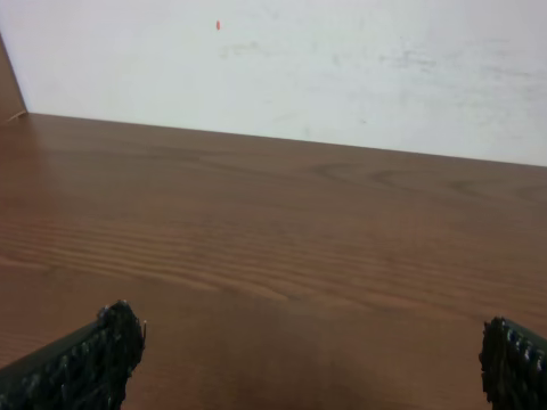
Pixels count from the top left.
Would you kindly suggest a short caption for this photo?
Gripper over an empty wooden surface
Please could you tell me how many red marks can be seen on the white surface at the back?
One red mark
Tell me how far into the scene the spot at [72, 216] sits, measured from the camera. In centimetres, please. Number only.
41
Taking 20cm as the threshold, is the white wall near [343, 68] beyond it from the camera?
Yes
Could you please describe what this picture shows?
A bare brown wood-grain surface meets a scuffed white wall, with two dark, textured gripper fingers reaching in from the lower corners.
